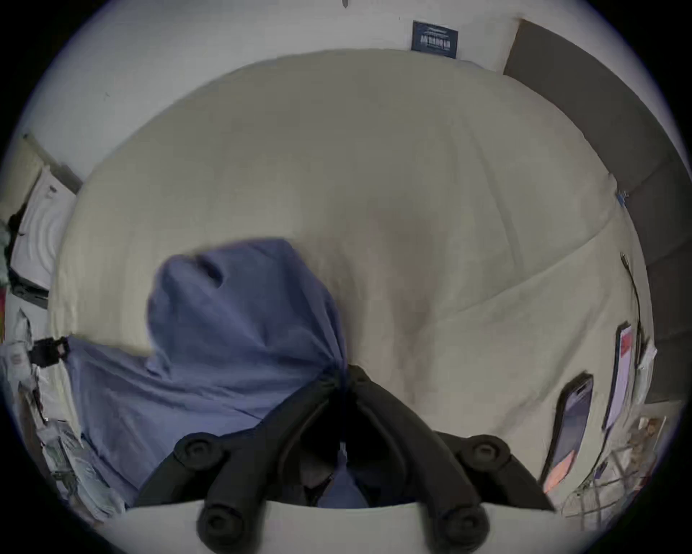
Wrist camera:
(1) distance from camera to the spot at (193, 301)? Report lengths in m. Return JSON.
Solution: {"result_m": 0.127}
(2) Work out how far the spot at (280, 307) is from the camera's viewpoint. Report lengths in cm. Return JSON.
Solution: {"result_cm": 12.6}
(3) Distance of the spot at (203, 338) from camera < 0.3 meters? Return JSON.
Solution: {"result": true}
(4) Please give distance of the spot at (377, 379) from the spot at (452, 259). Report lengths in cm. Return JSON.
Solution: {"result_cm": 10.2}
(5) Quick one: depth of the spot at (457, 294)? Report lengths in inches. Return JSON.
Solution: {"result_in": 5.2}
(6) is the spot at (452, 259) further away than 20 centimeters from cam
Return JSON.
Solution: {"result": false}
